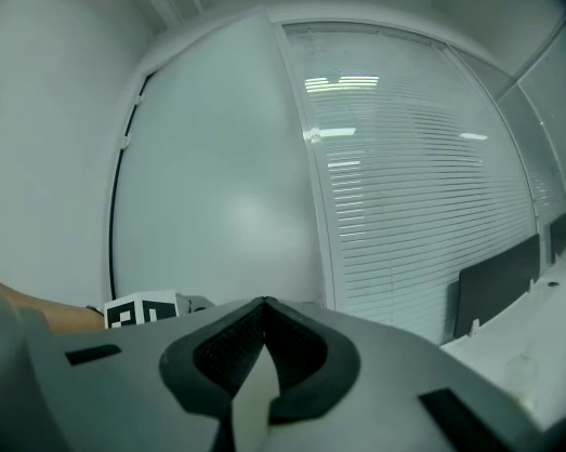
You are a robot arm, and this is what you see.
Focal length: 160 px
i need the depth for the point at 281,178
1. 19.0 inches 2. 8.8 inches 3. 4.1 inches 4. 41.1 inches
1. 19.0 inches

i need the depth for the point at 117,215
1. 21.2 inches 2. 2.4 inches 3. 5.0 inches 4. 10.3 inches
1. 21.2 inches

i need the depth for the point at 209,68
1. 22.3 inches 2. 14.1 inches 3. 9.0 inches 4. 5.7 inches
1. 22.3 inches

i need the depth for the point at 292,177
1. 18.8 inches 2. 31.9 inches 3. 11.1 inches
1. 18.8 inches

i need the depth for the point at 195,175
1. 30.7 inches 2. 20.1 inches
2. 20.1 inches

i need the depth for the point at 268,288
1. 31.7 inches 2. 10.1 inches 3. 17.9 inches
3. 17.9 inches

